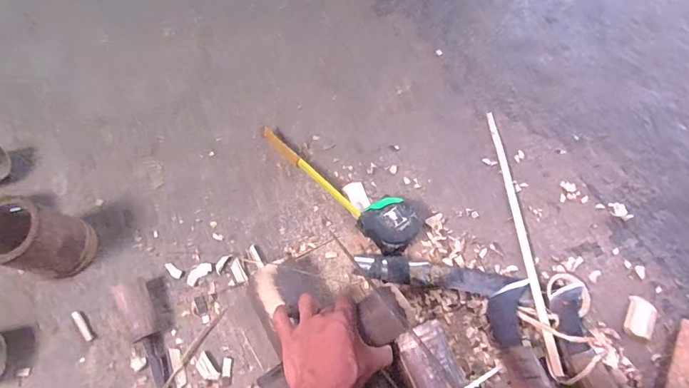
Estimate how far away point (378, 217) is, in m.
0.63
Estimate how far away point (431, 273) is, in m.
0.57
